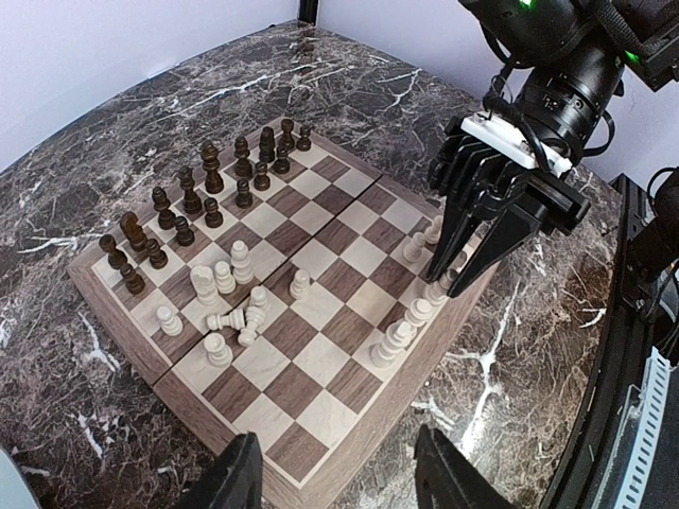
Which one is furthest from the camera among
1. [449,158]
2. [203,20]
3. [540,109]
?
[203,20]

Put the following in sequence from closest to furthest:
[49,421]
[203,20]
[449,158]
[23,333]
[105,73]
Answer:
[449,158]
[49,421]
[23,333]
[105,73]
[203,20]

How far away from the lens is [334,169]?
0.359 meters

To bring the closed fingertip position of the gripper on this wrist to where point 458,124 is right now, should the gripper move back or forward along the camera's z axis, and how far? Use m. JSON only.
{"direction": "forward", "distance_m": 0.057}

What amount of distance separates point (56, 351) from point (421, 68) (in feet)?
2.335

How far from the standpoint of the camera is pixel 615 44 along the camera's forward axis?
149 millimetres

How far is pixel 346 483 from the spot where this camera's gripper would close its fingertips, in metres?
0.148

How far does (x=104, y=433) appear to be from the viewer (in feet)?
0.720

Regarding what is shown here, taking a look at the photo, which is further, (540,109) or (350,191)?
(350,191)

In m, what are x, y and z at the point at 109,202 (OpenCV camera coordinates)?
(-0.236, -0.058, 0.340)

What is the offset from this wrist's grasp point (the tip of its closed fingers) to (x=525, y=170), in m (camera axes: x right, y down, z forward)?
(0.080, -0.090, 0.044)

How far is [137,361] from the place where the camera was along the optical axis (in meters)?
0.232

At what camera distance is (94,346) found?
256 mm

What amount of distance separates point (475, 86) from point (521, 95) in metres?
0.447

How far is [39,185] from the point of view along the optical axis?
1.122 feet

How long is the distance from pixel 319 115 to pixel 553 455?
0.463 m

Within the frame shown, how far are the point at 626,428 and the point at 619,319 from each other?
12.9cm

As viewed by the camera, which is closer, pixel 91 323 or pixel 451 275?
pixel 451 275

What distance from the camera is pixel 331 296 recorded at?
0.280 meters

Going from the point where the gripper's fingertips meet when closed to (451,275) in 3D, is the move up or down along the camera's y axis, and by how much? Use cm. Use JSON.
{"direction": "up", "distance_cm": 4.1}

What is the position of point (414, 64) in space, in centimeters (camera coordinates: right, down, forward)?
(16.3, -37.1, 62.7)

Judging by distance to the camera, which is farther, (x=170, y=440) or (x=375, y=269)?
(x=375, y=269)

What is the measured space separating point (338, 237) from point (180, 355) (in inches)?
6.36

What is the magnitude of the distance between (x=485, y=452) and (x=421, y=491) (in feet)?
0.702

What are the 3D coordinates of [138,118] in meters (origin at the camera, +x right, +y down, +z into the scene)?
(-0.258, -0.185, 0.421)

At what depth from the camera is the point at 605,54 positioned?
160 mm

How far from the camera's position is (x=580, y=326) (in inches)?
12.52
